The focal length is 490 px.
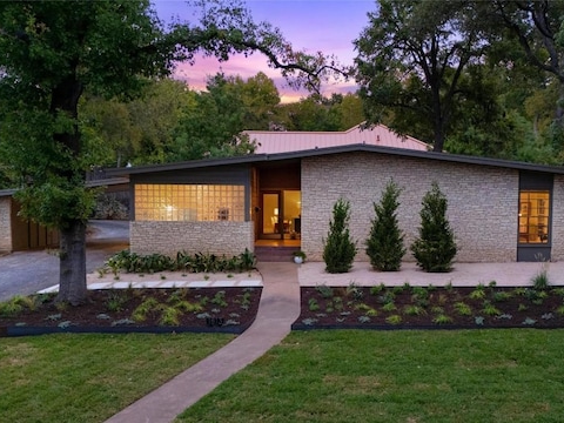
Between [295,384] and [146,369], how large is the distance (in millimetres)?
1825

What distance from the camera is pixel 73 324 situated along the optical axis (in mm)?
7402

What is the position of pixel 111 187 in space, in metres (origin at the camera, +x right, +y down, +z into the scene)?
(-6.91, -0.97, 19.70)

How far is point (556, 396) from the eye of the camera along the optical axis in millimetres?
4817

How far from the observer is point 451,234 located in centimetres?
1245

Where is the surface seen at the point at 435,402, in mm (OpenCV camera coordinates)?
(1462, 1822, 4720)

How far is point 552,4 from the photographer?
1339 cm

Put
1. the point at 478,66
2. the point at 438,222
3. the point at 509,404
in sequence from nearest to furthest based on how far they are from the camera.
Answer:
the point at 509,404 → the point at 438,222 → the point at 478,66

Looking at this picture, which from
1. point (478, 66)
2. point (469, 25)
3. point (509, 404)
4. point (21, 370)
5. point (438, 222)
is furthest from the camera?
point (478, 66)

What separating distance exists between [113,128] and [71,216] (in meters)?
26.4

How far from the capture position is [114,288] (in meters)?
10.3

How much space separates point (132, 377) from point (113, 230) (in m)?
20.2

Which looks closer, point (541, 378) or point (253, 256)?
point (541, 378)

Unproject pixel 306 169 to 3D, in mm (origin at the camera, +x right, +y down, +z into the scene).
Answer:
(685, -1192, 14049)

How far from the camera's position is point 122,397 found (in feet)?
16.2

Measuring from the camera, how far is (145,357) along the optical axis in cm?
615

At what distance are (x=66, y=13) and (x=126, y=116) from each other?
2659 centimetres

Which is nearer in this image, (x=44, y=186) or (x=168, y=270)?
(x=44, y=186)

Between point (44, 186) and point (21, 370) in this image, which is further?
point (44, 186)

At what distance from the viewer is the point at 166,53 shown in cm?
890

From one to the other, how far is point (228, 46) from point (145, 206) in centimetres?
631

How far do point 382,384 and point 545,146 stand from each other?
2777 cm

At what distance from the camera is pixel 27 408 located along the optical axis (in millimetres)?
4740
